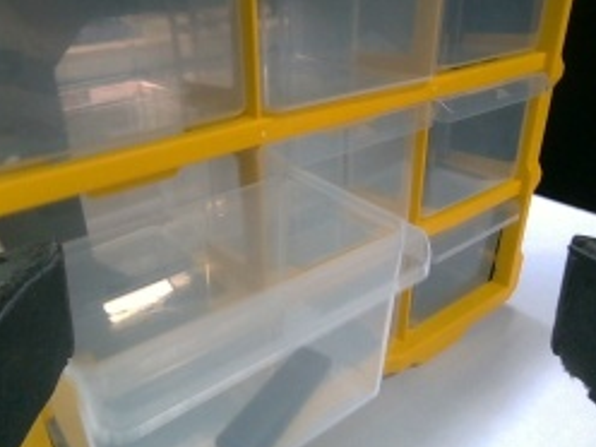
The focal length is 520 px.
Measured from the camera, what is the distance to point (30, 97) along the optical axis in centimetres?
17.4

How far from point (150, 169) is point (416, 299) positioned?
0.249m

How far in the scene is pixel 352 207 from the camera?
0.201 metres

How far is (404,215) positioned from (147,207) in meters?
0.179

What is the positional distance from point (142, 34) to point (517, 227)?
0.340 metres

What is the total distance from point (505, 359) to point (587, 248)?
1.150 feet

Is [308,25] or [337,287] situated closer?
[337,287]

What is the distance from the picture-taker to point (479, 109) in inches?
13.05

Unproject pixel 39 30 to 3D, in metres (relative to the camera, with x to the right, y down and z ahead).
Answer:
(-0.087, -0.065, 0.169)

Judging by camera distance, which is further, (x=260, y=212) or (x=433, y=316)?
(x=433, y=316)

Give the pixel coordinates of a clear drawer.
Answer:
[241,325]

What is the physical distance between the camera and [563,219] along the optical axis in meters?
0.613

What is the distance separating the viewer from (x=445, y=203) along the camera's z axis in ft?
1.194

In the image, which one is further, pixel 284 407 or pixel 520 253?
pixel 520 253

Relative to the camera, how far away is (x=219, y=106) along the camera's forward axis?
224mm

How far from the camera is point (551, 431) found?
0.350 metres

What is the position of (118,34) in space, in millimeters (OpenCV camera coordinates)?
(-66, -69, 186)

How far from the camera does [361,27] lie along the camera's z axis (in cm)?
25.5
